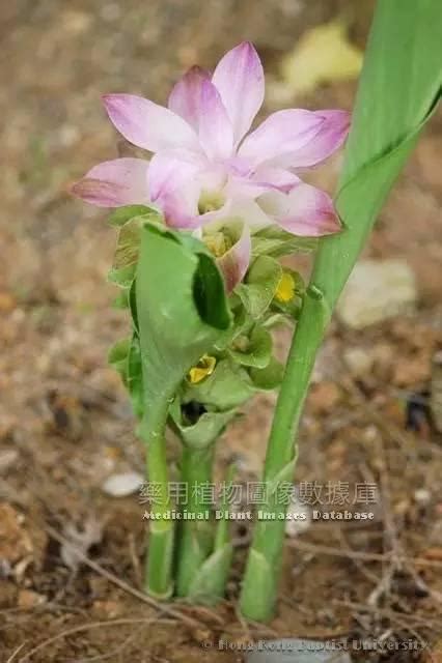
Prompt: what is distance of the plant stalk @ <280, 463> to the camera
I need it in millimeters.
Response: 662 millimeters.

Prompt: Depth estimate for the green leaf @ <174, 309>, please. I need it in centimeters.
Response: 55.6 centimeters.

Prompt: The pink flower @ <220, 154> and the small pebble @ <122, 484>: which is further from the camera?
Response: The small pebble.

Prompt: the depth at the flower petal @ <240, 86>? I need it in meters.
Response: 0.585 meters.

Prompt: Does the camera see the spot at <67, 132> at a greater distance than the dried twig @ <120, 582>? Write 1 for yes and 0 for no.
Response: 1

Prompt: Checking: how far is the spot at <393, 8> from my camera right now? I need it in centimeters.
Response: 58.1 centimeters.

